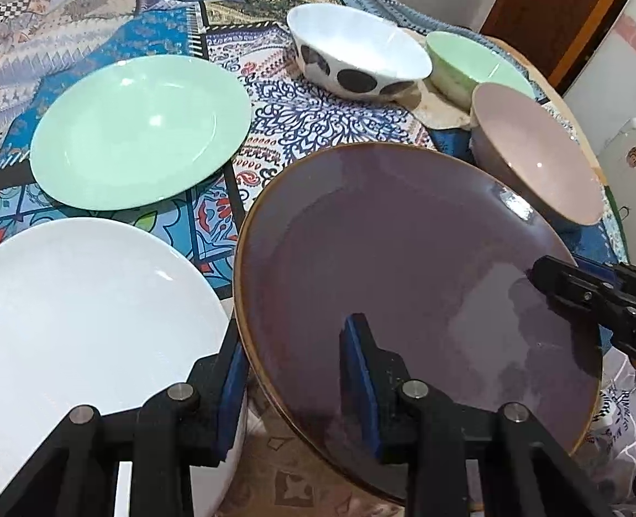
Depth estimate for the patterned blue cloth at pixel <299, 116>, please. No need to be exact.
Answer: approx. 24 cm
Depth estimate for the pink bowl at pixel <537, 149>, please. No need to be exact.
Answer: approx. 28 cm
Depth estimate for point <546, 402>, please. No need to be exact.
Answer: approx. 13 cm
